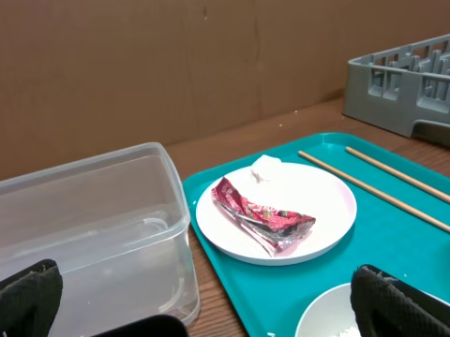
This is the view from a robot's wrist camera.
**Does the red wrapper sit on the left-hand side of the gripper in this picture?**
no

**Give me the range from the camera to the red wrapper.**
I'd say 32.9 cm.

